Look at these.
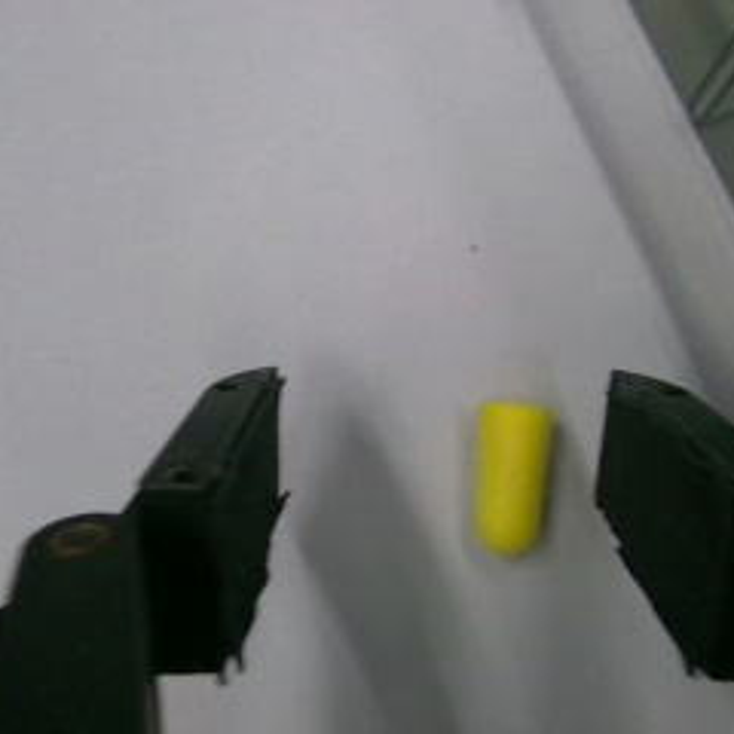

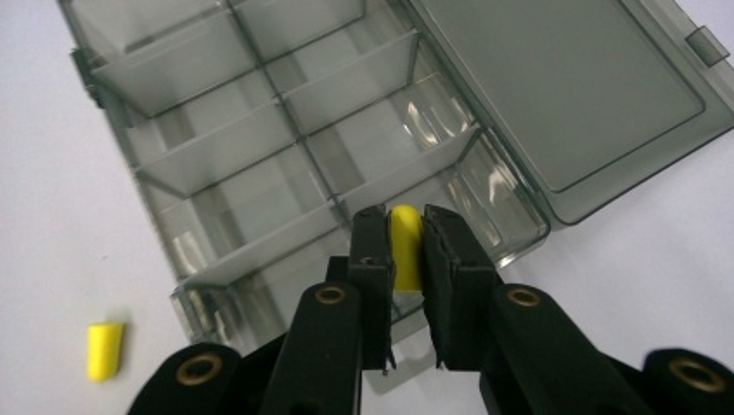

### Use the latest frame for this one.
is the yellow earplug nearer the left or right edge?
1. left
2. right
1.

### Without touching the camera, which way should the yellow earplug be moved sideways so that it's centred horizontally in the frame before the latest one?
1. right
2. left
2.

